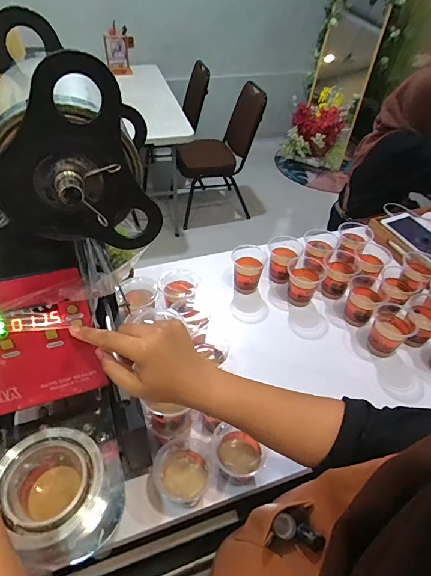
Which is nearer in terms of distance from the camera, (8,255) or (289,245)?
(8,255)

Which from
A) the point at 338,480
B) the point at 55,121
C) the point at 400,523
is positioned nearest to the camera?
the point at 400,523

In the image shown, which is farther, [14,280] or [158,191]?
[158,191]

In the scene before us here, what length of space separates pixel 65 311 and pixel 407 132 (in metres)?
1.47

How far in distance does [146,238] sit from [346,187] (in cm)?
141.7

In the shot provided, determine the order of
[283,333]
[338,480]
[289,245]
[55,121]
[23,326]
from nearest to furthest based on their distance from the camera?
[55,121] → [338,480] → [23,326] → [283,333] → [289,245]

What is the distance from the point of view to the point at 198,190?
8.220 ft

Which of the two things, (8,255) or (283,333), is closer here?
(8,255)

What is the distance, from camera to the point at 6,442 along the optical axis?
1.612ft

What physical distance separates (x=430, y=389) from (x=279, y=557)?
63.7cm

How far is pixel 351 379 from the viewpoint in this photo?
2.645ft

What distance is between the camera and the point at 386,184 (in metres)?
1.52

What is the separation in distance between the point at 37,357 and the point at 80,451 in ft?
0.46

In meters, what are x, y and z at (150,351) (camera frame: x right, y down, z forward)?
(-0.068, 0.066, 0.392)

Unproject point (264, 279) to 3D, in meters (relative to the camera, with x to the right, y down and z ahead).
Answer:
(0.128, -0.023, 0.980)

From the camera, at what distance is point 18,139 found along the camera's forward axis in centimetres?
26.6

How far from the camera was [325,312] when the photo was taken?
919 mm

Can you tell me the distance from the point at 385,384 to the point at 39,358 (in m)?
0.68

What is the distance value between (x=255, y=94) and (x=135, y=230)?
6.692ft

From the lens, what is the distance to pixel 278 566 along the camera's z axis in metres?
0.29

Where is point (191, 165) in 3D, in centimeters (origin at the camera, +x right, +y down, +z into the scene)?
(-15.1, -78.4, 238.6)

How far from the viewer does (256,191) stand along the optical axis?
257.9cm

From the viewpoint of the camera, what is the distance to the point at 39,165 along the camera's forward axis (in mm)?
282
